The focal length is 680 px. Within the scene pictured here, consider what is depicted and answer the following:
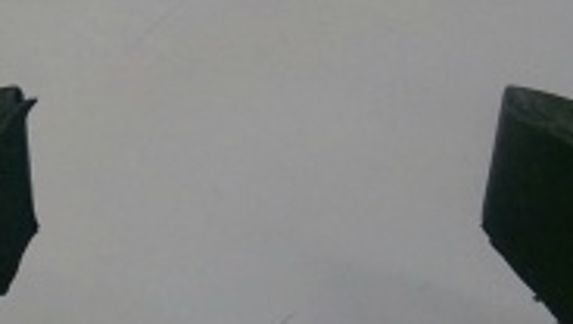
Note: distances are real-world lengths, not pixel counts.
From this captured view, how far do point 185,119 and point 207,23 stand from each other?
0.070 meters

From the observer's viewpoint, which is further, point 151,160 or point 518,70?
point 518,70

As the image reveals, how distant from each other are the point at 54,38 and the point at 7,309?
5.79 inches

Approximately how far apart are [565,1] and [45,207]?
0.705ft

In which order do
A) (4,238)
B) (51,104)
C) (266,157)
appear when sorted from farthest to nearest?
(51,104)
(266,157)
(4,238)

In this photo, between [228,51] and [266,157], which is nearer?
[266,157]

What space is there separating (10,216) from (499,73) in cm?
19.3

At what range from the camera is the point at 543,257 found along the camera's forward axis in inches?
3.65

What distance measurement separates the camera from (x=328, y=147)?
21.4 centimetres

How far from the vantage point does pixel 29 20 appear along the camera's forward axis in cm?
29.6

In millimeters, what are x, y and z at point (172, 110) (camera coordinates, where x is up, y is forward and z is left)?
(18, 234, 40)

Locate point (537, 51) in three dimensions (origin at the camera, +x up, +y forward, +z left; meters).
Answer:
(0.040, 0.252, -0.089)

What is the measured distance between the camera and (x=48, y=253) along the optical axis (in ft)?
0.599

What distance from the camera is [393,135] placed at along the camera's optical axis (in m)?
0.217

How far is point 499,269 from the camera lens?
0.175 m

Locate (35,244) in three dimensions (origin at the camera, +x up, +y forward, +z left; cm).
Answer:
(-2.3, 18.5, 7.0)

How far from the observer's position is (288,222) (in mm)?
190

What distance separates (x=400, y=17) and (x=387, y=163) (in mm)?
92

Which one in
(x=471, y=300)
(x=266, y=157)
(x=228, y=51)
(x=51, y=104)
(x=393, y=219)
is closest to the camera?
(x=471, y=300)

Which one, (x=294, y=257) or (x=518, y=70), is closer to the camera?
(x=294, y=257)

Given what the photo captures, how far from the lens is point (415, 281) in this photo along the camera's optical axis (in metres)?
0.172

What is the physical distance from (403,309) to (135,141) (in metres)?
0.103

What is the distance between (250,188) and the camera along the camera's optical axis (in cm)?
20.1
